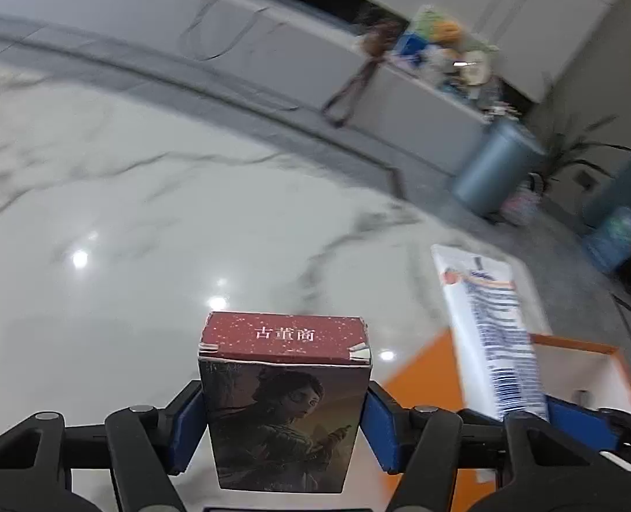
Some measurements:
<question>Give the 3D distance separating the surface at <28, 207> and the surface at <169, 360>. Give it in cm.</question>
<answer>~20.0 centimetres</answer>
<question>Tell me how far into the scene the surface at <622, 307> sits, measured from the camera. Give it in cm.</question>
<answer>~212.3 centimetres</answer>
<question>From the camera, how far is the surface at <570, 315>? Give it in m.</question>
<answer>~1.675 metres</answer>
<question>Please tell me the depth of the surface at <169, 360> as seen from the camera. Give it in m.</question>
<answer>~0.307 metres</answer>
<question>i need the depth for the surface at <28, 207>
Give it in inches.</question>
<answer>~13.1 inches</answer>
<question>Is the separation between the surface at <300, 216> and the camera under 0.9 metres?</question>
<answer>yes</answer>
